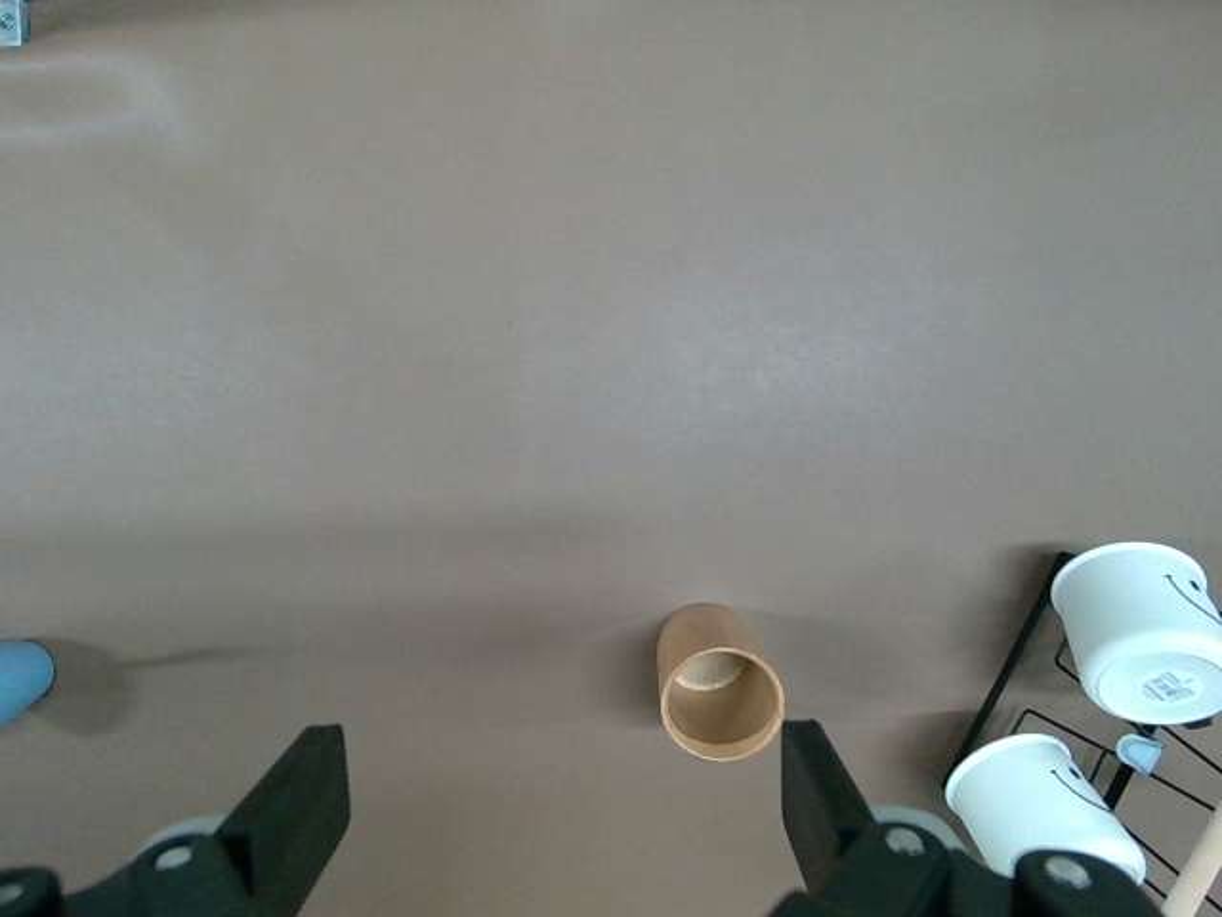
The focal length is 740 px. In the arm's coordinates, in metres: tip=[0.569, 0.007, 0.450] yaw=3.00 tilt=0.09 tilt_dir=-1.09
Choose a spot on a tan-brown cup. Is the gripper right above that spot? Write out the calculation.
Tan-brown cup: pixel (722, 696)
Where the gripper would land: (626, 510)
Error right in the picture ≈ 0.076 m
Error up in the picture ≈ -0.143 m
Picture right, in the arm's axes = (cos(yaw), sin(yaw)) = (cos(3.00), sin(3.00)) = (-0.990, 0.141)
Picture up, in the arm's axes = (-sin(yaw), cos(yaw)) = (-0.141, -0.990)
Move = error right × picture right + error up × picture up = 0.076 × (-0.990, 0.141) + (-0.143) × (-0.141, -0.990) = (-0.055, 0.152) m
Goal = tip + move = (0.569, 0.007) + (-0.055, 0.152) = (0.514, 0.159) m
Distance to move = √((-0.055)² + 0.152²) = 0.162 m
Lined up (within 0.02 m)? 0.162 ≥ 0.02, so no
